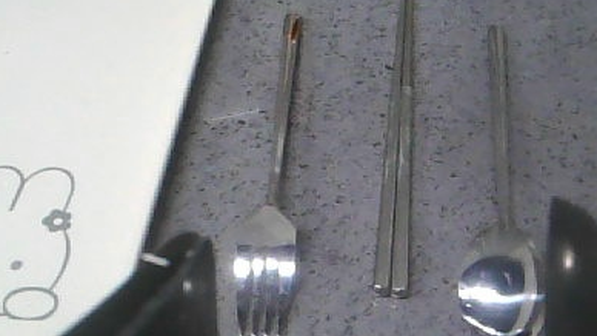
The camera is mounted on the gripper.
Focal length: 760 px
[request] Would the spoon handle @ (496, 34) sit on the right once the photo is rotated through 180 degrees?
[reply] no
[request] Which way should the tray @ (42, 47) slide to get farther from the centre of the photo, right or left?
[reply] left
[request] Laying a cloth over one half of the frame, left or right, which half leaves the spoon handle @ (496, 34) covered?
[reply] right
